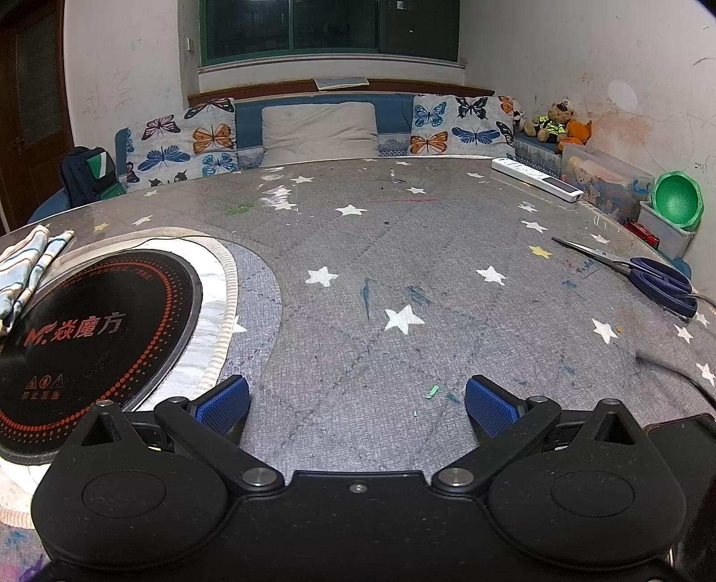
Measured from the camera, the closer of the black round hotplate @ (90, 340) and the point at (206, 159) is the black round hotplate @ (90, 340).
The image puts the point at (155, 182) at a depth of 1.329 metres.
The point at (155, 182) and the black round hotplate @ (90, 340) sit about 1.512 metres from each other.
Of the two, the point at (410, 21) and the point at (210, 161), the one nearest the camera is the point at (210, 161).
